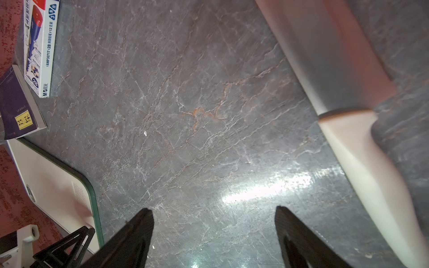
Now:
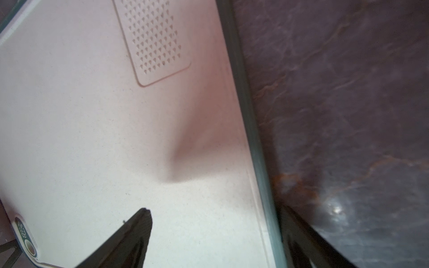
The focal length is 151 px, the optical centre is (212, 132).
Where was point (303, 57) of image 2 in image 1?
[189, 43]
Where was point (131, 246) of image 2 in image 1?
on the gripper
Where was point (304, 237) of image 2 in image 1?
on the gripper
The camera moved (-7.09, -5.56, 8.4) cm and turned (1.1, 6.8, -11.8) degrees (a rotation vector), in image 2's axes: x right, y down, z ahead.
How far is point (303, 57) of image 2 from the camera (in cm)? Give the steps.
In image 1: (189, 43)
Lens distortion: small, but non-square pixels can throw off triangulation
Estimated depth ≈ 7.6 cm
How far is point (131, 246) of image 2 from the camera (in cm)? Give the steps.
In image 1: it moves with the camera, so can't triangulate
Estimated depth ≈ 7.7 cm
